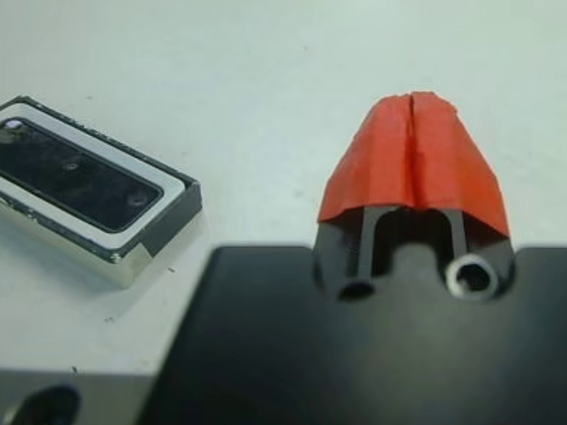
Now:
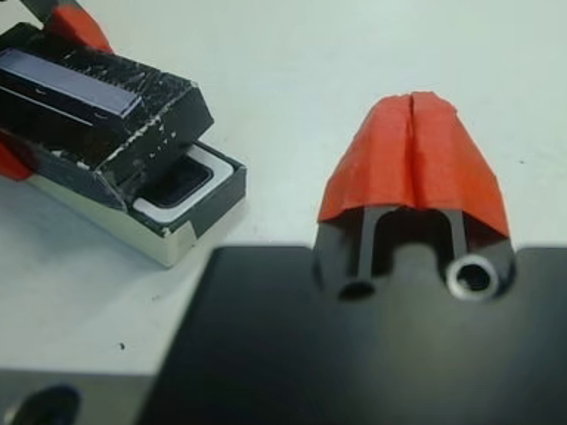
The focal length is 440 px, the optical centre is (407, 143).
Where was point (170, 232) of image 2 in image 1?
[120, 257]
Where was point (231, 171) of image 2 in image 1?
[182, 188]
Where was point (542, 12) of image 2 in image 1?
[512, 12]
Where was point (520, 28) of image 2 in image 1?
[489, 29]
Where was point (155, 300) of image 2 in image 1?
[108, 321]
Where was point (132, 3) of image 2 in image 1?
[89, 14]
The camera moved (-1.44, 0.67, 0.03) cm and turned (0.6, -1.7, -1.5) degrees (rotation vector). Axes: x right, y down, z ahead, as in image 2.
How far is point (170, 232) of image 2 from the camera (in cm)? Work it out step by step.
Match in image 1: (120, 257)
Lens distortion: small
With the camera's turn undone = (120, 257) rotated by (-0.6, 1.7, 1.5) degrees = (135, 252)
Shift in x = 135 - 170 = -35 px
Pixels from centre = 135 - 407 = -272 px
Depth = (focal length · move right - pixels from centre · move ahead) / shift = (440 · (-1.44) - (-272) · 0.03) / (-35) = (-633.6 - (-8.16)) / (-35) = -625.44 / (-35) = 17.9 cm
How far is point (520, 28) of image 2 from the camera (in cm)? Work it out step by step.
Match in image 1: (489, 29)
Lens distortion: small
With the camera's turn undone = (489, 29) rotated by (-0.6, 1.7, 1.5) degrees = (505, 36)
Shift in x = 505 - 520 = -15 px
Pixels from centre = 505 - 407 = 98 px
Depth = (focal length · move right - pixels from centre · move ahead) / shift = (440 · (-1.44) - 98 · 0.03) / (-15) = (-633.6 - 2.94) / (-15) = -636.54 / (-15) = 42.4 cm
